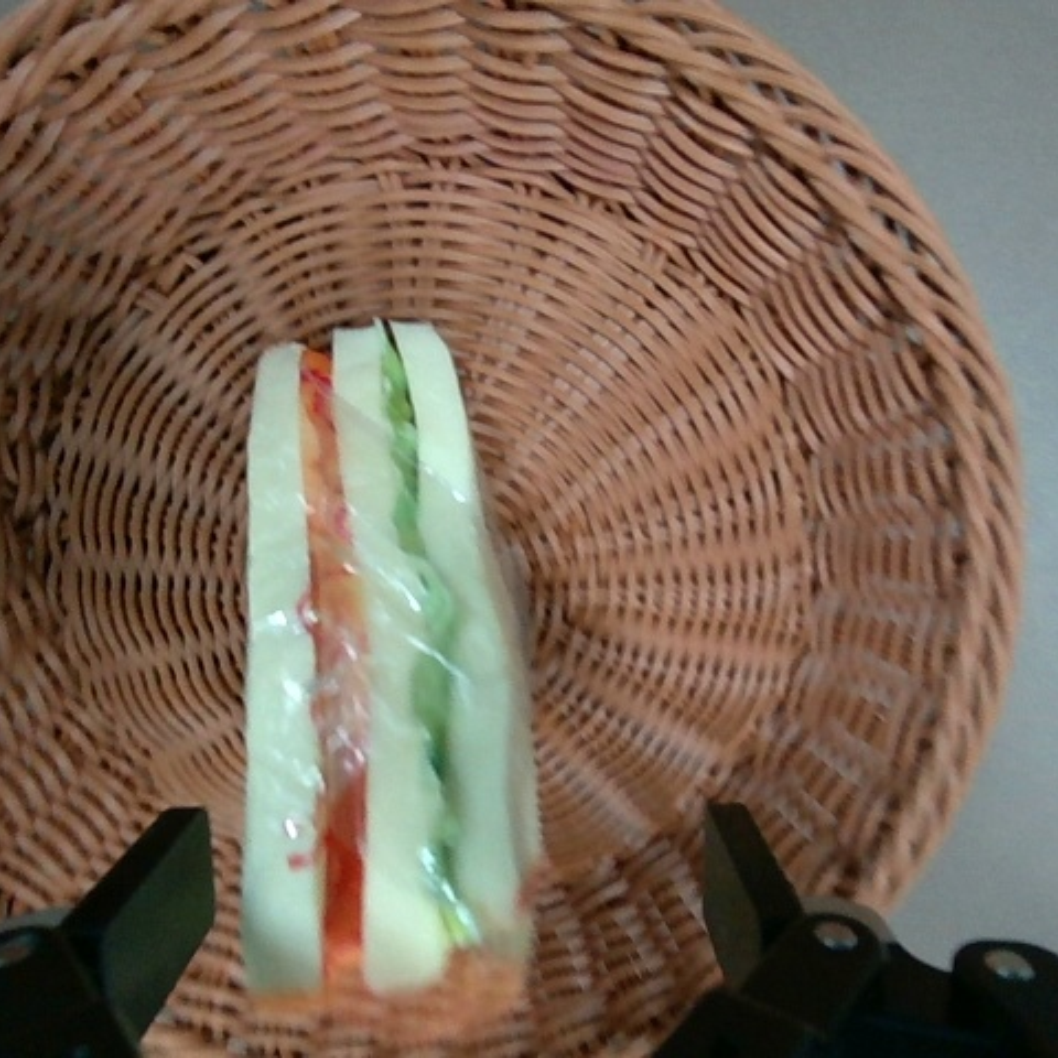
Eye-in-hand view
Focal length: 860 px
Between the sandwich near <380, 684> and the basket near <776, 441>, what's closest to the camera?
The sandwich, I think.

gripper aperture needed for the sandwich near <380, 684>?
About 5.3 cm across.

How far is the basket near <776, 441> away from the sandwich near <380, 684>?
About 13.1 cm, straight-line.

